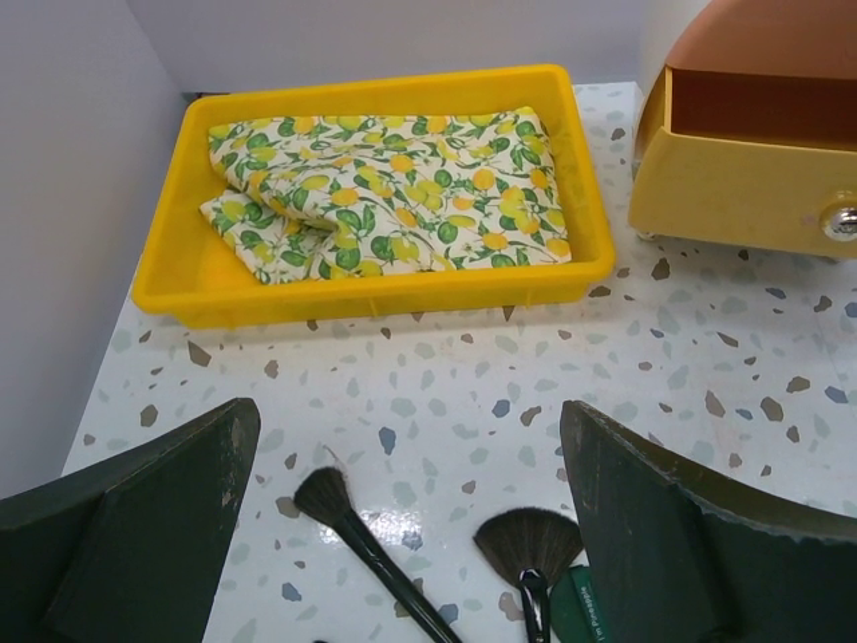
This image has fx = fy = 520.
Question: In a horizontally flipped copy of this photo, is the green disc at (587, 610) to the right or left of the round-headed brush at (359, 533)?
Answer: Left.

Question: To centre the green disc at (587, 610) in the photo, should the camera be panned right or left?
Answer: Right.

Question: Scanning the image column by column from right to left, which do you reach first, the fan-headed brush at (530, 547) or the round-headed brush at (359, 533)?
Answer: The fan-headed brush.

